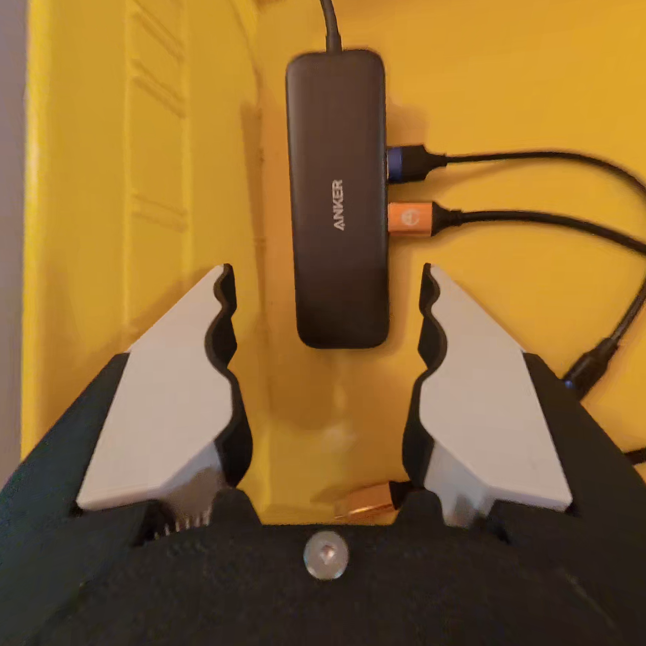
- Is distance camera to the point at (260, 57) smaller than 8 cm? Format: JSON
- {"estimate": false}
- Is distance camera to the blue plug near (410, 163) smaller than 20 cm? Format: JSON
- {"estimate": true}
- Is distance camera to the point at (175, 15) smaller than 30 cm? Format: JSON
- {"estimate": true}
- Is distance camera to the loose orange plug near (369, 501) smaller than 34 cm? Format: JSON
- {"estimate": true}
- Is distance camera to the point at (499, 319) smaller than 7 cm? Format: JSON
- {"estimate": false}
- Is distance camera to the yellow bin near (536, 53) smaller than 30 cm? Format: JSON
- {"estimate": true}
